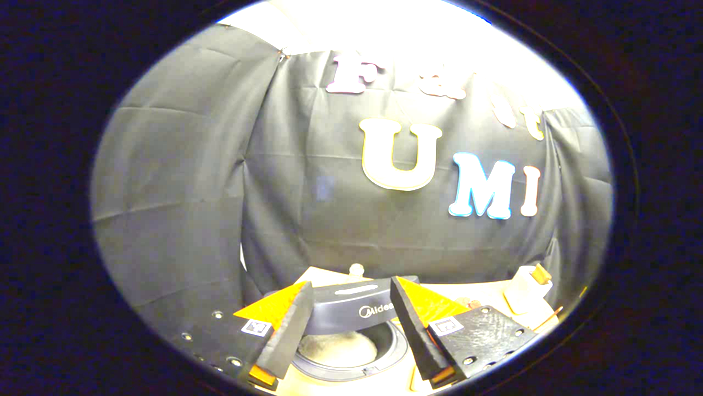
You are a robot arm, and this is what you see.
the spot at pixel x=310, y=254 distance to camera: 75.5 centimeters.
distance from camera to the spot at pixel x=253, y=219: 73.8 centimeters.
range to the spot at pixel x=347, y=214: 71.2 centimeters.
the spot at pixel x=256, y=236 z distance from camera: 75.2 centimeters.
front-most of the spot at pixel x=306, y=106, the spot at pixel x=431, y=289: The spot at pixel x=431, y=289.
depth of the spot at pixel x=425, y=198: 67.8 centimeters.
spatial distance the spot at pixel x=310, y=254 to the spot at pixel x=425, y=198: 57.8 centimeters.
